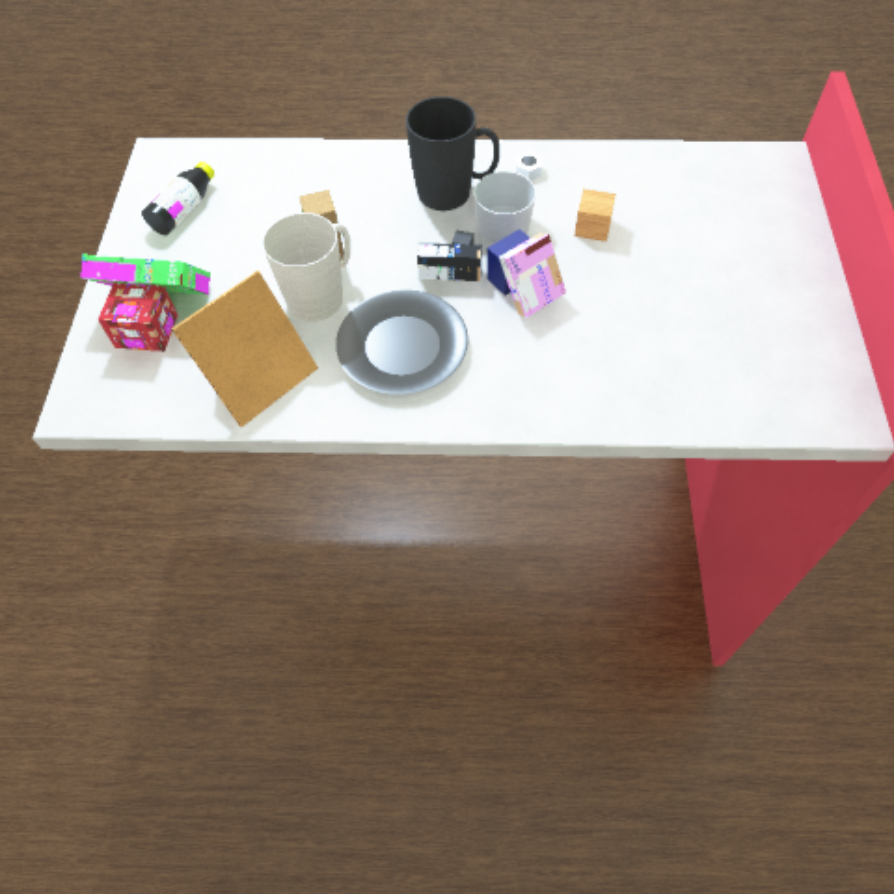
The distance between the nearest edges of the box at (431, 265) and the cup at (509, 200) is 5 centimeters.
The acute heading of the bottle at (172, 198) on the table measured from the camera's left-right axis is 63°.
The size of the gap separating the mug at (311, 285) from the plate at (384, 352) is 2 centimeters.
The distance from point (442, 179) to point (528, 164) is 18 centimeters.
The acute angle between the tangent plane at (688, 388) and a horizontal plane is 0°.
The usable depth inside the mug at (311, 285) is 11 centimeters.
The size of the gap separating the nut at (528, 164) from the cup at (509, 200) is 6 centimeters.
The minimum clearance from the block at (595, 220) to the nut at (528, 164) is 10 centimeters.
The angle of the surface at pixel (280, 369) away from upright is 32°.
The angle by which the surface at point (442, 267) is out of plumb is 1°.
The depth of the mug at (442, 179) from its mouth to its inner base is 12 centimeters.
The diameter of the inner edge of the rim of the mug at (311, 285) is 9 centimeters.
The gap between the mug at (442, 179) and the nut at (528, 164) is 5 centimeters.
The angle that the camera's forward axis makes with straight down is 31°.
